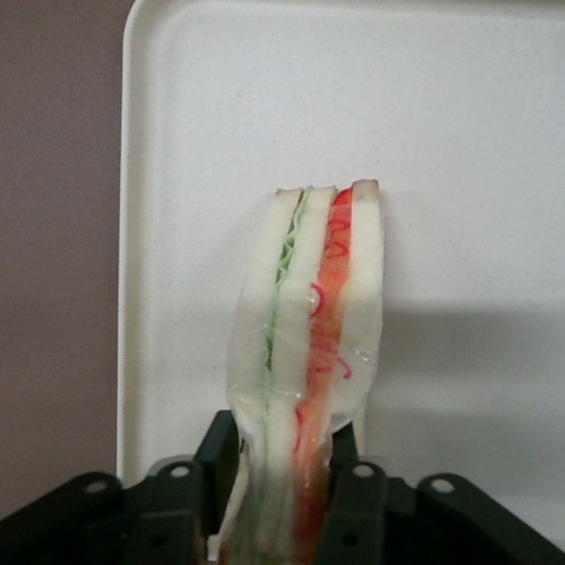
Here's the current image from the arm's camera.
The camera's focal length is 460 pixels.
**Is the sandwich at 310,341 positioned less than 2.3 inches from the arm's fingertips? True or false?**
true

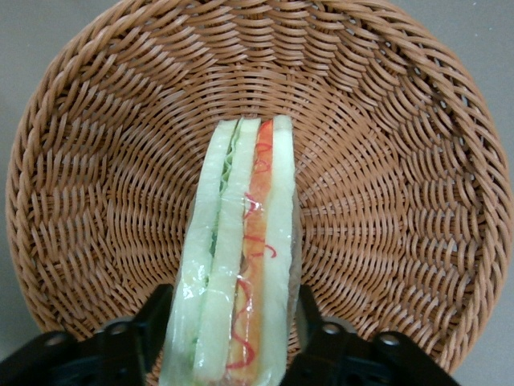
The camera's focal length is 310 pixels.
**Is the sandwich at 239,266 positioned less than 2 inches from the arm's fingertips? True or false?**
true

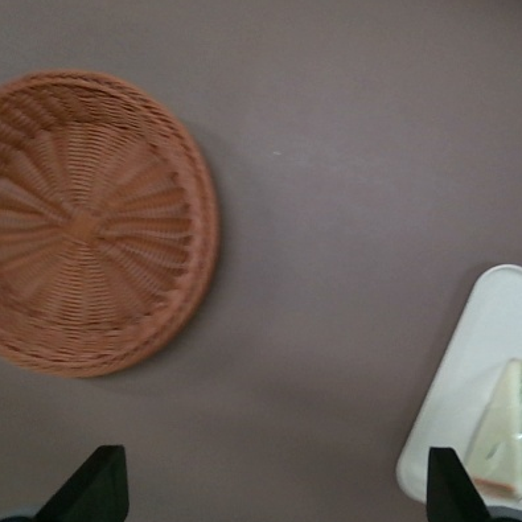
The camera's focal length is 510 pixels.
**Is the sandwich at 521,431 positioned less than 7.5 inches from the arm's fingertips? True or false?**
false

